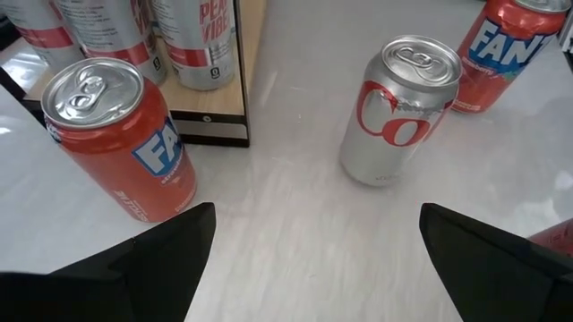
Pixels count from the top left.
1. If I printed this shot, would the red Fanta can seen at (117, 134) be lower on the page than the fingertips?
No.
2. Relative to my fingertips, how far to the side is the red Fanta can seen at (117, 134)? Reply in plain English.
That's 102 millimetres to the left.
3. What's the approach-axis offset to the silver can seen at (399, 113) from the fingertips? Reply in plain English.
97 millimetres.
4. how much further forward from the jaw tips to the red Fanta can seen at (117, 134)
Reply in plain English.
It's 54 millimetres.
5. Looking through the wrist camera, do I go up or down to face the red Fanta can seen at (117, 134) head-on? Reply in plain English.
Go up to aim at the red Fanta can seen at (117, 134).
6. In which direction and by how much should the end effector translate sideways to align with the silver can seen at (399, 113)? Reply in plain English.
64 millimetres to the right to line up with the silver can seen at (399, 113).
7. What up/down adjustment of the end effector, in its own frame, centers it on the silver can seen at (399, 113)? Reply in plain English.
Looks like 22 millimetres up.
